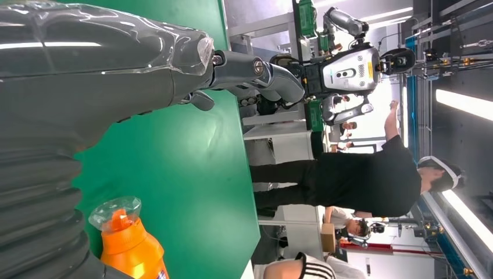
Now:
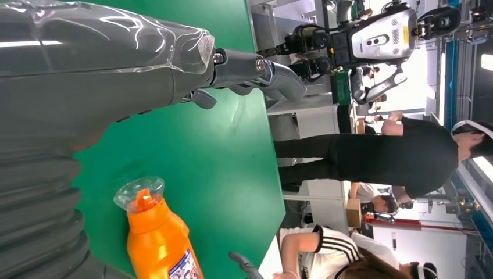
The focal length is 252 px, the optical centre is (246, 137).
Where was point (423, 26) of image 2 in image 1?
[385, 63]
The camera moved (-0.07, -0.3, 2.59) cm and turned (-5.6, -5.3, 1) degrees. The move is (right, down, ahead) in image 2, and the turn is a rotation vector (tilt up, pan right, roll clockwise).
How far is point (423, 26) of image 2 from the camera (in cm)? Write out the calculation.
In image 1: (385, 63)
Lens distortion: small
Without the rotation = (385, 63) rotated by (5.6, 5.3, -1) degrees = (421, 27)
Shift in x = 421 - 423 = -2 px, too small to triangulate
Depth by eye ~ 138.5 cm
